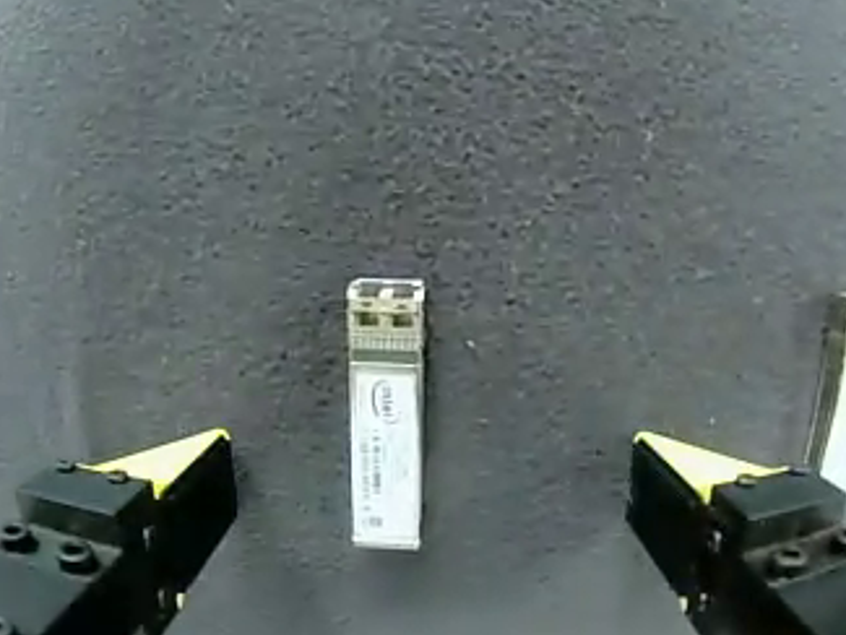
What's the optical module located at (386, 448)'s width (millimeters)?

14 mm

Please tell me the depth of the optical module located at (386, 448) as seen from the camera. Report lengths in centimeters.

10.0 cm

